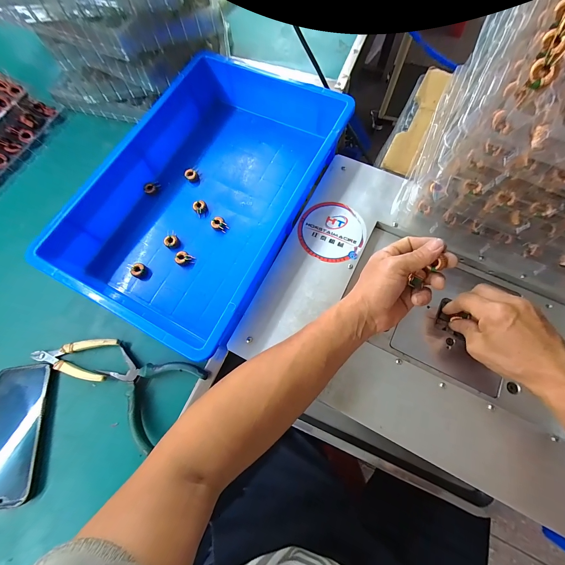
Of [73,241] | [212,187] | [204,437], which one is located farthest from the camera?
[212,187]

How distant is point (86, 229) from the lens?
391mm

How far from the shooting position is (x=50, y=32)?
41.9 centimetres

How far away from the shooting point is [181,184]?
455 millimetres

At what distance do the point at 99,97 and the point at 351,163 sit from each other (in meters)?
0.497

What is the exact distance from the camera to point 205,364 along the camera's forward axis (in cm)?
36.4

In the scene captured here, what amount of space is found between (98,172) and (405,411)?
0.519 metres

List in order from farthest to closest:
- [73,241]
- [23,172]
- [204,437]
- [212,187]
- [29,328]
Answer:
[29,328], [23,172], [212,187], [73,241], [204,437]

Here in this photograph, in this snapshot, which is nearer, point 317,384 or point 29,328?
point 317,384

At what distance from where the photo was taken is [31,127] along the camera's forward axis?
0.507m

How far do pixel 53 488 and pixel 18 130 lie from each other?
626 millimetres

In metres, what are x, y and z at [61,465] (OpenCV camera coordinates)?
(-0.273, 0.227, 0.322)

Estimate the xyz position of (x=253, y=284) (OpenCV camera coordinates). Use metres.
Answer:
(-0.039, 0.003, 0.348)

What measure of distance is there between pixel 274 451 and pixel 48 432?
0.314m

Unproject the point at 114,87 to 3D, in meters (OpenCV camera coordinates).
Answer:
(-0.313, -0.364, 0.486)

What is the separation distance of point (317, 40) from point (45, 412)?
2.734ft

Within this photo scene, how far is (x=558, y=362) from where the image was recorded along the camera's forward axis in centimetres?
24.5

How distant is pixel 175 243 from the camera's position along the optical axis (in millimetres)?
417

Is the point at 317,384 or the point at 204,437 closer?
the point at 204,437

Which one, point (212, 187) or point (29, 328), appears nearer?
point (212, 187)

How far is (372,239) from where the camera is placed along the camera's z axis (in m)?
0.392

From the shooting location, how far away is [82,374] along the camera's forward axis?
34.7 centimetres

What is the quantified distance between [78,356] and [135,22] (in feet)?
1.679
